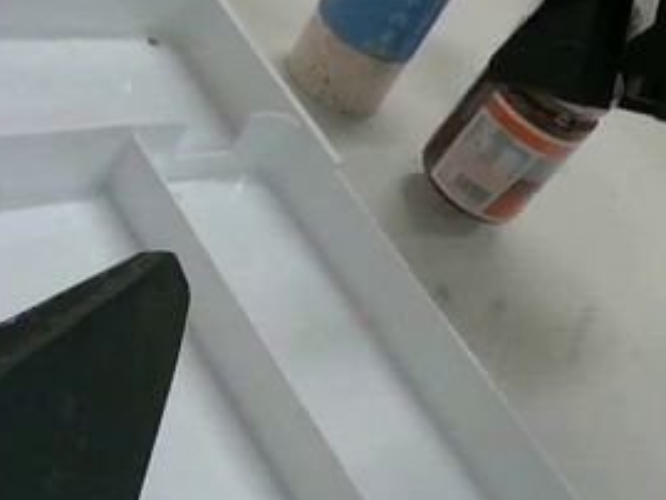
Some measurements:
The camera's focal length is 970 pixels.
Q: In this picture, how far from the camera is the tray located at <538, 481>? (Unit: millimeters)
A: 367 millimetres
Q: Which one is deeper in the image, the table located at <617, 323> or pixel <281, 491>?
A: The table located at <617, 323>
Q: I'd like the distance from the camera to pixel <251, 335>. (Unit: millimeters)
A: 352 millimetres
